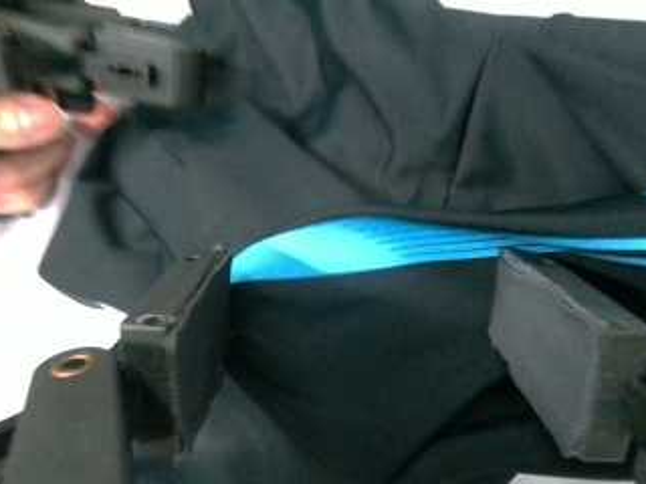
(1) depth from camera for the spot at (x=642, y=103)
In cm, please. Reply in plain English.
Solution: Estimated at 11.0 cm.
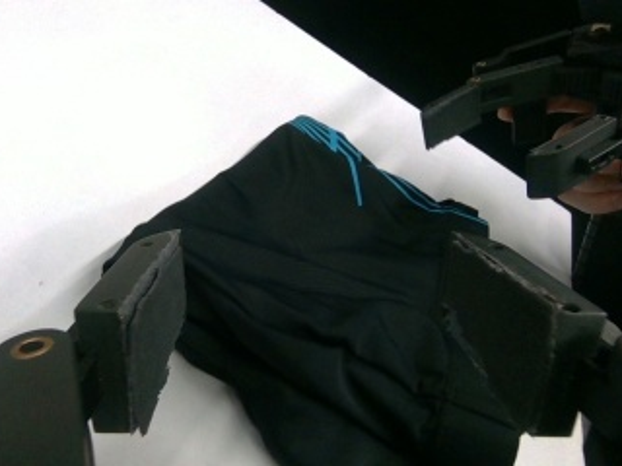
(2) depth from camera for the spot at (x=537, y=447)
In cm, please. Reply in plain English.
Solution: Estimated at 22.5 cm.
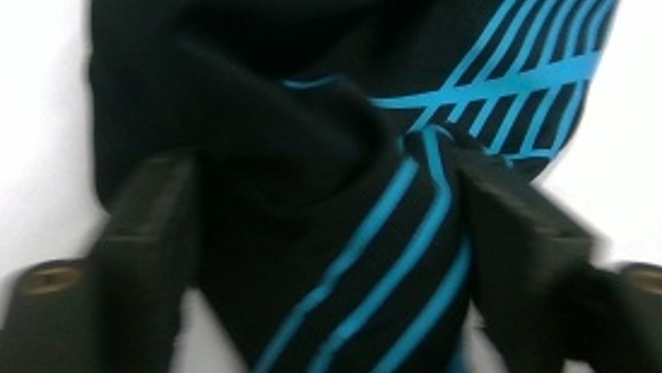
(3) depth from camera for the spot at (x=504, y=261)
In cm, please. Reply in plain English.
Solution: Estimated at 7.7 cm.
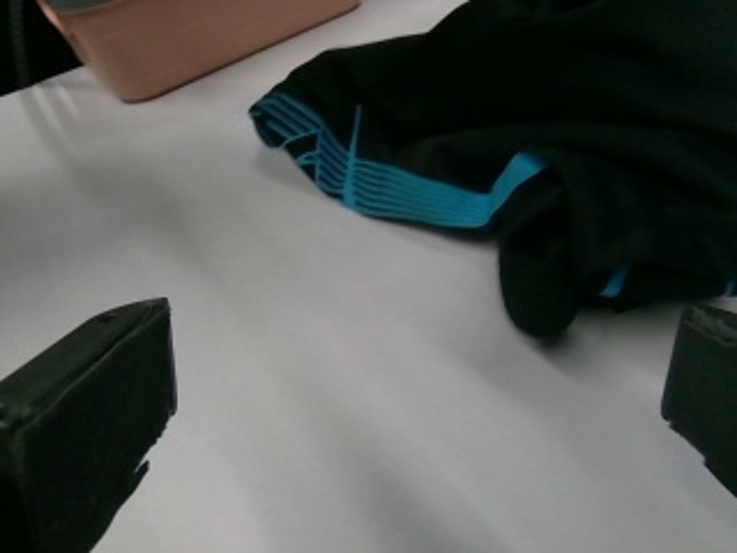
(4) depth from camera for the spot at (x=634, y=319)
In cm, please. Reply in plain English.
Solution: Estimated at 18.8 cm.
